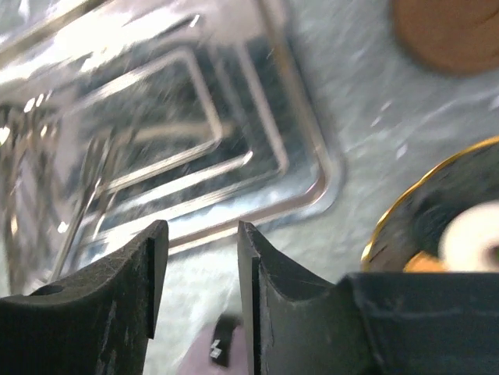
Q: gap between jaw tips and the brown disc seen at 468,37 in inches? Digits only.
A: 9.6
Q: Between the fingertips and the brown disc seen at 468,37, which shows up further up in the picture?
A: the brown disc seen at 468,37
